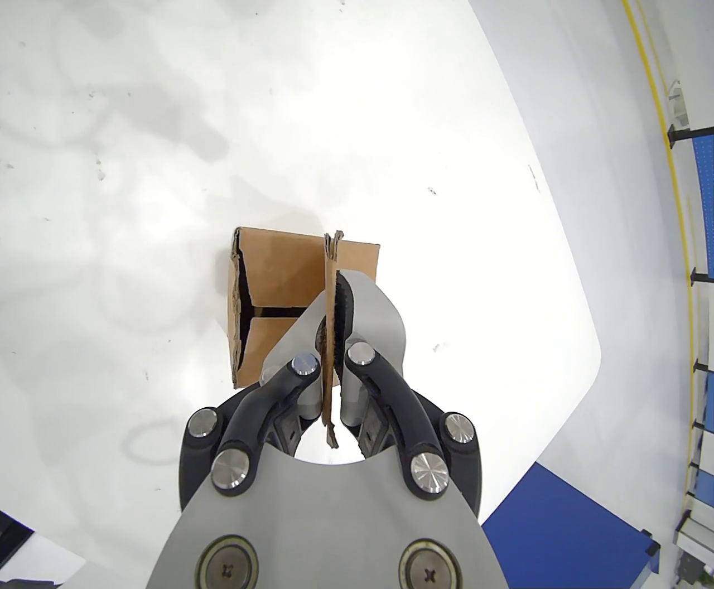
The range from the camera to the spot at pixel column 165, row 408 is 0.20 m.
Between the spot at pixel column 343, row 162 and the spot at pixel column 427, row 326, the one that lies farther from the camera is the spot at pixel column 427, row 326.
The vector from the spot at pixel column 381, row 110 to the spot at pixel column 427, row 326 has a length of 0.21 m.
Between the spot at pixel column 182, row 54 and the spot at pixel column 159, row 458, the one closer to the camera is the spot at pixel column 182, row 54.
As far as I can tell, the spot at pixel column 381, row 110 is 0.23 m from the camera.
Measured from the camera, the spot at pixel column 217, row 268 is 0.20 m away.
distance from the spot at pixel column 182, row 54 to the spot at pixel column 217, row 268 is roughly 0.15 m
